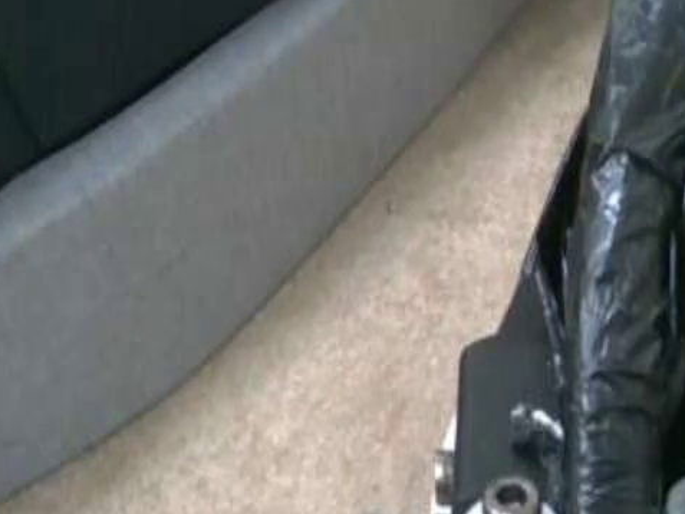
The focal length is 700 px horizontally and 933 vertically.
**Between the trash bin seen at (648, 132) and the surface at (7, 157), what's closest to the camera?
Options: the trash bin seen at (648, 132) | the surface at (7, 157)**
the trash bin seen at (648, 132)

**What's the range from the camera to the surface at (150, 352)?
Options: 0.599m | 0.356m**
0.599m

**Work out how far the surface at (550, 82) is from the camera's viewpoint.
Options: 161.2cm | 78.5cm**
78.5cm

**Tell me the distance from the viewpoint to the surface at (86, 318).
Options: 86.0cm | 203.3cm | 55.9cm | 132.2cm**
55.9cm

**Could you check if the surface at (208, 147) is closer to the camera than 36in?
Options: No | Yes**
Yes

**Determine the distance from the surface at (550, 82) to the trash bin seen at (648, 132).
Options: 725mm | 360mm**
725mm

